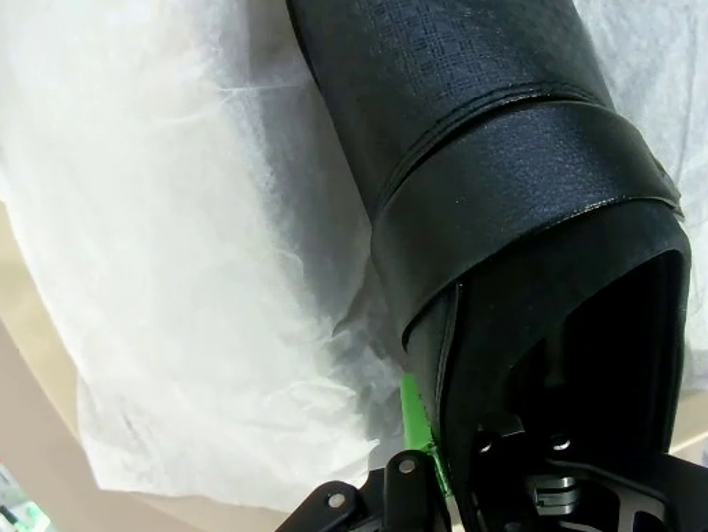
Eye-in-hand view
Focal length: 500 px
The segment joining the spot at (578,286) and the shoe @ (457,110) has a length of 1.6 inches.
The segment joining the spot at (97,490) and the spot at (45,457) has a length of 2.1 inches.
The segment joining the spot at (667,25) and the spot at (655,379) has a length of 4.8 inches.
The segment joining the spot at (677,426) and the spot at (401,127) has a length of 7.9 inches.
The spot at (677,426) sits 7.5 inches from the camera.
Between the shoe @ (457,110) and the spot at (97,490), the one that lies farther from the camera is the spot at (97,490).
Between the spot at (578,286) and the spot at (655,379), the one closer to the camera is the spot at (578,286).
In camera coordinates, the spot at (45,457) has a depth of 13.6 inches.
